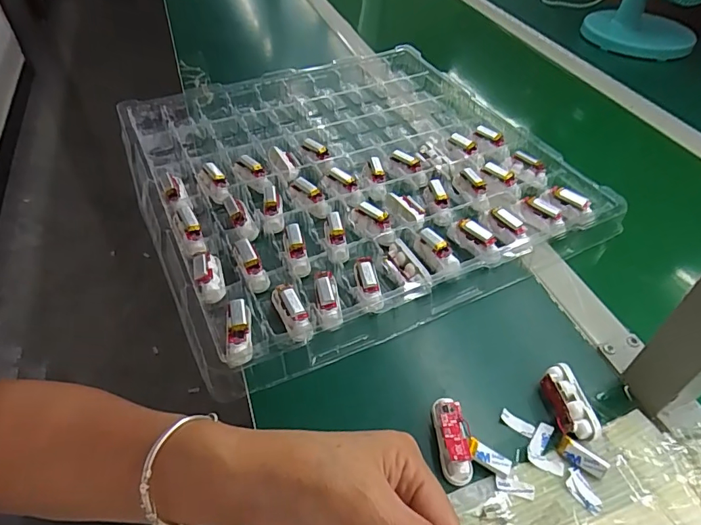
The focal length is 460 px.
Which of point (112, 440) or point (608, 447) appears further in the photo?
point (608, 447)

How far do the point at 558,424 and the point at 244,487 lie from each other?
9.69 inches

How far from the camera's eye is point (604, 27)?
0.919 metres

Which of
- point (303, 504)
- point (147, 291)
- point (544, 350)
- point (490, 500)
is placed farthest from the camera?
point (147, 291)

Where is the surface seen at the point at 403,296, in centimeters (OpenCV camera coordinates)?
(4.8, 3.1, 41.8)

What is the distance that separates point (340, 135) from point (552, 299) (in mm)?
352

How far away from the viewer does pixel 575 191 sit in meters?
0.525

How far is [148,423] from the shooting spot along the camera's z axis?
27.3 cm

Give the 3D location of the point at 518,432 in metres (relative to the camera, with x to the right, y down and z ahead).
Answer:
(0.130, 0.132, 0.359)

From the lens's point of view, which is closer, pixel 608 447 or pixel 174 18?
pixel 608 447

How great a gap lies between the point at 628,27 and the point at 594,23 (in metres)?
0.062

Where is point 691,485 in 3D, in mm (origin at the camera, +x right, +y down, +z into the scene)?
(242, 159, 331)

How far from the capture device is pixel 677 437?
1.168 ft

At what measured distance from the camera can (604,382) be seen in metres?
0.396

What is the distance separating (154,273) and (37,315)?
1.263ft

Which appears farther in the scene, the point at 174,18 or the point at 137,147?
the point at 174,18

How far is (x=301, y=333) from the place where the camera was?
0.392 m

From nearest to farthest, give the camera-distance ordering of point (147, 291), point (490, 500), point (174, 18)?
point (490, 500) < point (174, 18) < point (147, 291)

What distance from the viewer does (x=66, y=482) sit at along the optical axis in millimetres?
266

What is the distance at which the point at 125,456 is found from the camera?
259mm

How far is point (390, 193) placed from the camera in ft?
1.729

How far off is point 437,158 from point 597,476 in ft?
1.254

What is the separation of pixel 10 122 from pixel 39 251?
67.4 cm
